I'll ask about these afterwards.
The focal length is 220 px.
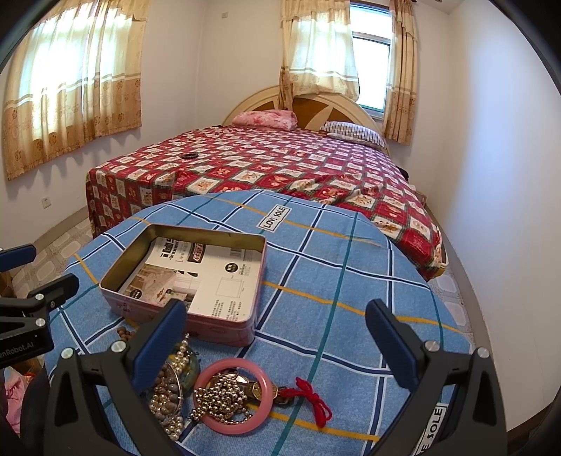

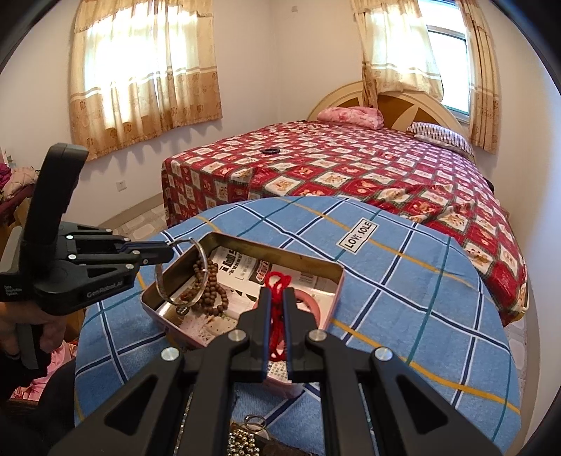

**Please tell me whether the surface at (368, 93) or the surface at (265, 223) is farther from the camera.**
The surface at (368, 93).

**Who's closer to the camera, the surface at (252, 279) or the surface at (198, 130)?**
The surface at (252, 279).

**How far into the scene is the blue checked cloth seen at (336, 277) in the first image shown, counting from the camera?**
0.30 m.

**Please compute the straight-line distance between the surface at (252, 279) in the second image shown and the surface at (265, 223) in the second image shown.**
0.13 m.

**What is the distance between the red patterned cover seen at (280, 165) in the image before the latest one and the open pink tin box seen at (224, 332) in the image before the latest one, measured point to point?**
0.68 m.

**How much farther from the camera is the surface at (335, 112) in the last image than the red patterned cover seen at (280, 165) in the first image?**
0.92 m.

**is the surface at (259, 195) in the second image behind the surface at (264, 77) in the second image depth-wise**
No.

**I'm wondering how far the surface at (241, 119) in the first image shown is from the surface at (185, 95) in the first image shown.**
1.04 m.

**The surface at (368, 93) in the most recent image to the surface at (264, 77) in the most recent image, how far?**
1.28 m.

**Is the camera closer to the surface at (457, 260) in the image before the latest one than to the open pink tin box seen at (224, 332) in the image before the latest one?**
No.

